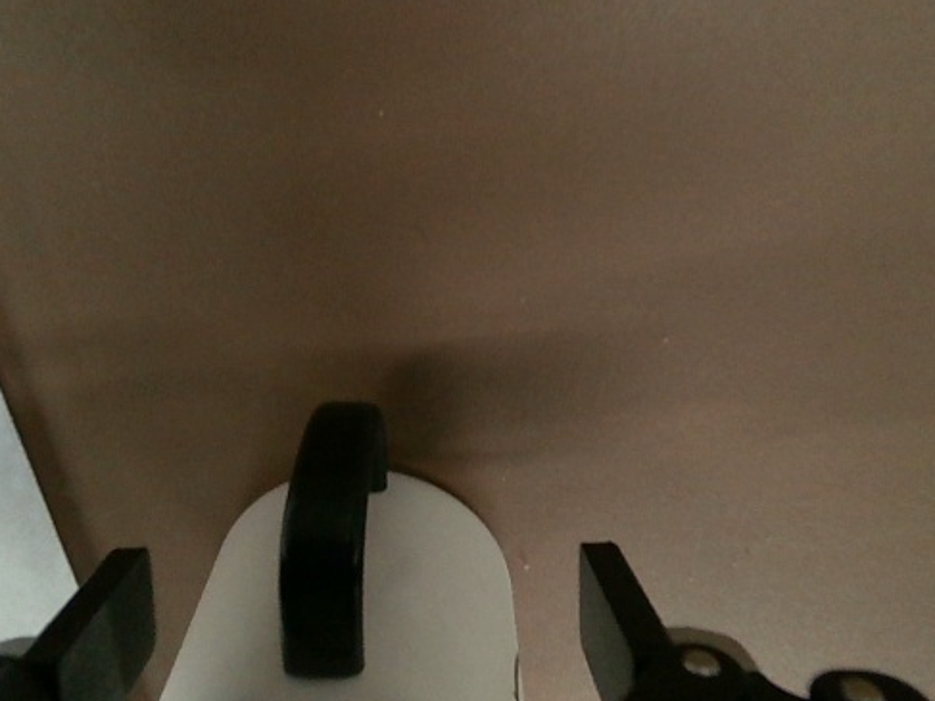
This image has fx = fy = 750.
Prompt: Let me know the depth of the black loop handle near <342, 458>. Measure in centimeters.
Response: 15.8

Prompt: The black loop handle near <342, 458>, length end to end? Measure in centimeters.
Response: 5.8

Prompt: How wide must the gripper open to fit around the black loop handle near <342, 458>? Measure in centimeters.
Response: 1.5

